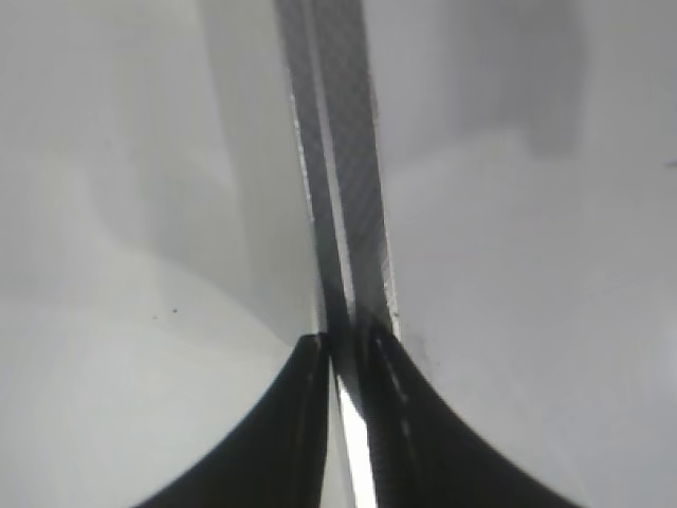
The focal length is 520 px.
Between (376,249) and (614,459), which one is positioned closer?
(376,249)

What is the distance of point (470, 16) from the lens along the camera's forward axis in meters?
0.117

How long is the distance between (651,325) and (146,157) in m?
0.140

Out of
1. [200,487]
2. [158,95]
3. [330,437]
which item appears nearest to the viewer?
[200,487]

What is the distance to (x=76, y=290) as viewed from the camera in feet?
0.425

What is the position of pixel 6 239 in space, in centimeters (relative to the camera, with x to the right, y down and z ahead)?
(-7.9, 0.1, 12.5)

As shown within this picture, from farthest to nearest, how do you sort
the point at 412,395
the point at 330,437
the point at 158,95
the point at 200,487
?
the point at 330,437 > the point at 158,95 > the point at 412,395 > the point at 200,487

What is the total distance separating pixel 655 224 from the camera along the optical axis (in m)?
0.136

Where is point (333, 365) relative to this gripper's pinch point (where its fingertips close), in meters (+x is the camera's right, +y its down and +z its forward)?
(-0.004, -0.002, 0.015)

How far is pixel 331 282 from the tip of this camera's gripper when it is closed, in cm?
2.6

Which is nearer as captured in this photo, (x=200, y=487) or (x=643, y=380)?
(x=200, y=487)

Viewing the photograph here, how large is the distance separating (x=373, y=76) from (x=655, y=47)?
0.216ft

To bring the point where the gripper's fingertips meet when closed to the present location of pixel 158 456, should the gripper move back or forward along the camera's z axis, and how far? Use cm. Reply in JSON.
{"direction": "forward", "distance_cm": 2.6}

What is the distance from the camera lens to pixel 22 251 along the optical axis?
126 mm

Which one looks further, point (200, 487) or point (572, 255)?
point (572, 255)

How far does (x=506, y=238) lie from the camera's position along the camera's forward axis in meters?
0.134

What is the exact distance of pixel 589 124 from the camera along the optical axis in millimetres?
127

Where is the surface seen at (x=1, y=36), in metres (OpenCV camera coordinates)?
(-0.072, -0.043, 0.111)

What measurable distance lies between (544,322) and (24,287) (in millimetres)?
134

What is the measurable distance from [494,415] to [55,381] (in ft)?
0.393

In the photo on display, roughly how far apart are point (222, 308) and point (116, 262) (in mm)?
28

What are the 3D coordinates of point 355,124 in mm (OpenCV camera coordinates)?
(4, -26, 120)

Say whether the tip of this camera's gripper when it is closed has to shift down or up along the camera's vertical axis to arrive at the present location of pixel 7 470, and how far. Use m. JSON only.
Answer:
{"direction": "down", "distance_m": 0.029}

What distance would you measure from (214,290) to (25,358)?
51 millimetres

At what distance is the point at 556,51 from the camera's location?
0.396ft

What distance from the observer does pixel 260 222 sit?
0.128 metres

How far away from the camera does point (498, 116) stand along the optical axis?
4.89 inches
